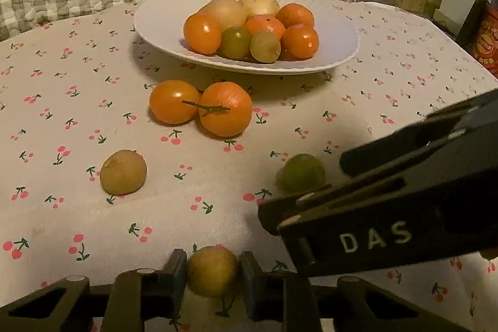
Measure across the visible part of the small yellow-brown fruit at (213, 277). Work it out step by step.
True size ≈ 2.4 cm
Opposite edges: (213, 246), (213, 298)
Size in pixels = 298 - 246 = 52 px
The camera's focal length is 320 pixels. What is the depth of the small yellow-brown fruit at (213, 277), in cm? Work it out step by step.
Depth = focal length × true size / size in pixels = 320 × 2.4 / 52 = 14.8 cm
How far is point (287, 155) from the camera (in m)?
0.21
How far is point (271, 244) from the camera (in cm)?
17.4
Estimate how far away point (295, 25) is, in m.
0.24
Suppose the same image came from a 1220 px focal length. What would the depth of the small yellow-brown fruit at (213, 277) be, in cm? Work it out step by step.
Depth = focal length × true size / size in pixels = 1220 × 2.4 / 52 = 56.3 cm
